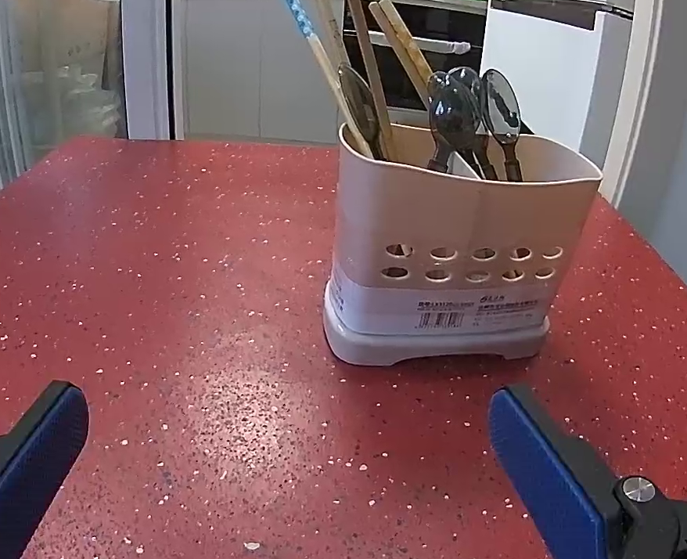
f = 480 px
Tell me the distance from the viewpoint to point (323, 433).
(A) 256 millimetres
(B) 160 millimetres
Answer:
A
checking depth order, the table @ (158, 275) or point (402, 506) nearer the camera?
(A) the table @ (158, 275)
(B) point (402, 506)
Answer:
B
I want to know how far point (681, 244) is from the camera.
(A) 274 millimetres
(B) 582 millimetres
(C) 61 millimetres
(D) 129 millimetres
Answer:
B
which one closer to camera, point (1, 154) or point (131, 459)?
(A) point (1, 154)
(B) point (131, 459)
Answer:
B
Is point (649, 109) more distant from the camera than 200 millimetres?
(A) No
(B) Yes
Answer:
B
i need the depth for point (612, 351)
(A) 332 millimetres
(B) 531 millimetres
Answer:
A
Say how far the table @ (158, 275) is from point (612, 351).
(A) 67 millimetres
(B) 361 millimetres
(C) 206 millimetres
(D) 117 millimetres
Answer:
B
